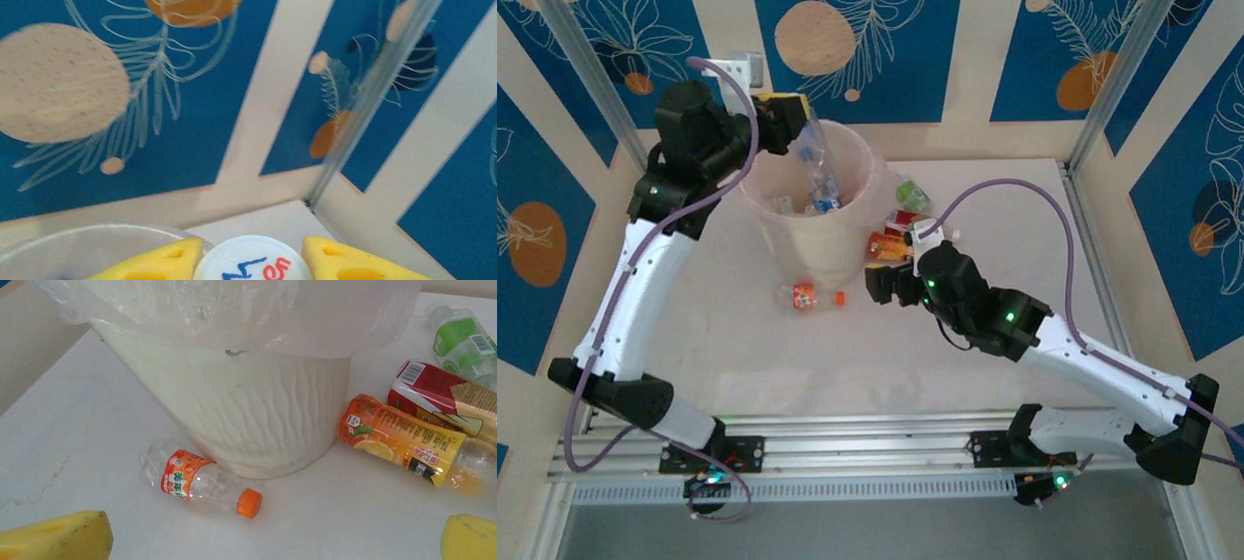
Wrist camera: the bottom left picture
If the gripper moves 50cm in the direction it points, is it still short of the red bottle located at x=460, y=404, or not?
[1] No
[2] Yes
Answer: 1
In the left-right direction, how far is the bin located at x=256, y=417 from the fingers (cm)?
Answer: left: 1.6cm
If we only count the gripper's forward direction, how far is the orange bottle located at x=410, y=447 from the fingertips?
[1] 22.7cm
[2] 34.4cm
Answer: 1
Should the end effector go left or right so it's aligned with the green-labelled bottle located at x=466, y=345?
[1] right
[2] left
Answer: 1
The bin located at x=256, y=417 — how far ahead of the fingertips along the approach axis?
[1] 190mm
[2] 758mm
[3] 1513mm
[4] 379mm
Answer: 1
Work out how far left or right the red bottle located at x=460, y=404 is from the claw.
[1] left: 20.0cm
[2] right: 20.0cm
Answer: 2
